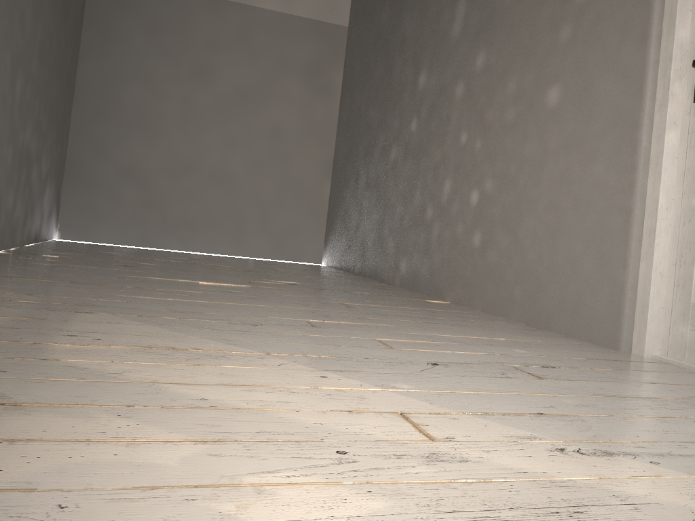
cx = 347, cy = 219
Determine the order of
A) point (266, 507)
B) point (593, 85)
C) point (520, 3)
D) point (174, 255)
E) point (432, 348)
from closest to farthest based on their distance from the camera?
point (266, 507) < point (432, 348) < point (593, 85) < point (520, 3) < point (174, 255)

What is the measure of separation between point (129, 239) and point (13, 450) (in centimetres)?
543

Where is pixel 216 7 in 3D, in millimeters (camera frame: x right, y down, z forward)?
(-1349, -2176, 6170)

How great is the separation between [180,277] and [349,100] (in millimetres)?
3369

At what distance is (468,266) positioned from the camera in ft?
11.4

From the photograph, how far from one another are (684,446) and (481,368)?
61 cm

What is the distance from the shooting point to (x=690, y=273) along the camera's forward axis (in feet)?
7.12

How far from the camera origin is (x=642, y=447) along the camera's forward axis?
1100mm

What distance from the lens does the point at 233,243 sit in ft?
20.4

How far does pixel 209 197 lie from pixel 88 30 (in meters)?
1.97

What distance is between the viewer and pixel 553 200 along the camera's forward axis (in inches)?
110

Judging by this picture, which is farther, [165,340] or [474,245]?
[474,245]

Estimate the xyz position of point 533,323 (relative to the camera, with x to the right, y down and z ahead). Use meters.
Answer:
(0.88, 0.49, 2.83)

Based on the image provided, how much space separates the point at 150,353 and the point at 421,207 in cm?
298

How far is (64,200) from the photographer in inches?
226

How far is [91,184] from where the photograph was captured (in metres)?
5.82

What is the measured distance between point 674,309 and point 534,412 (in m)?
1.26

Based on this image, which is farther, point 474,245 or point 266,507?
point 474,245

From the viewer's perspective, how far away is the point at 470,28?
380 cm

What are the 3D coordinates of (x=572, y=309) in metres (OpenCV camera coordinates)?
(0.97, 0.39, 2.58)

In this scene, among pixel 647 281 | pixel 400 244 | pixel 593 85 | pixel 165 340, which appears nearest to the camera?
pixel 165 340

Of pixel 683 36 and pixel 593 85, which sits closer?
pixel 683 36

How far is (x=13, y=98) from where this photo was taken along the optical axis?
3.59 metres
